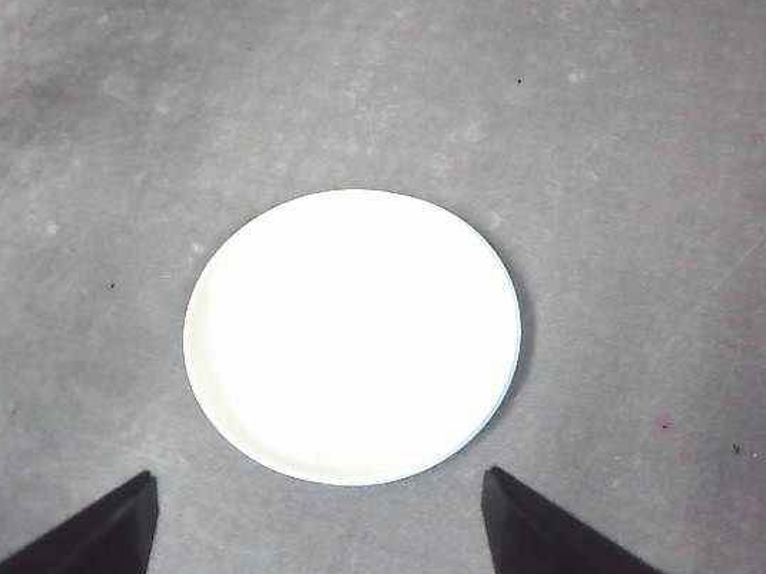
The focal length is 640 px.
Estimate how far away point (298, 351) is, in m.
0.424
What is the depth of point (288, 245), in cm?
45.3
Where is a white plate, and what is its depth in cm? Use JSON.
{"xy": [351, 337], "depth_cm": 42.3}
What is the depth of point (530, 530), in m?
0.098
